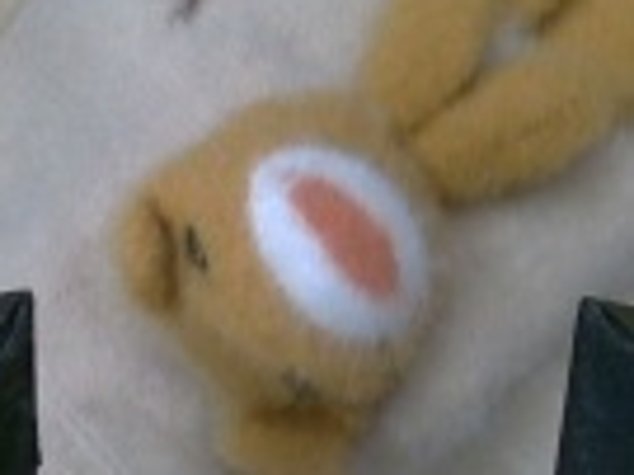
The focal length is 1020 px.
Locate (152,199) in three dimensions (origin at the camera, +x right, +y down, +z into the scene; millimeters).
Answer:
(-20, -5, 125)

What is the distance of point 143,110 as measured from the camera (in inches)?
6.18

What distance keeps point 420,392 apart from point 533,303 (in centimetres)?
2.1

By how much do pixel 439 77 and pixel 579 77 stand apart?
19mm

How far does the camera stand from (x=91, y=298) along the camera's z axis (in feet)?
0.475

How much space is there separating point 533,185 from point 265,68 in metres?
0.042

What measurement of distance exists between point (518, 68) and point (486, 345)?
3.8 centimetres

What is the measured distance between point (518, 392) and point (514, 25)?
0.056 metres

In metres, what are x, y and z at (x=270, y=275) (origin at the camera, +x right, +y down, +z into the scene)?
(-0.006, 0.004, 0.116)

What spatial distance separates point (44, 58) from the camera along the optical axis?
16.1cm

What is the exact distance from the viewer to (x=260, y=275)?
0.116m

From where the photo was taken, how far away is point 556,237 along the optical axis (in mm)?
149

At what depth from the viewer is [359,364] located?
0.118 m

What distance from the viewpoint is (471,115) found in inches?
5.39

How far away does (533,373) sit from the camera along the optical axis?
0.535ft

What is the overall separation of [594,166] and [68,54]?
0.268 ft

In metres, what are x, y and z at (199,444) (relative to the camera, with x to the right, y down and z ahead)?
(-0.016, 0.028, 0.138)

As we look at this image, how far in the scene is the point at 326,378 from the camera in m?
0.117
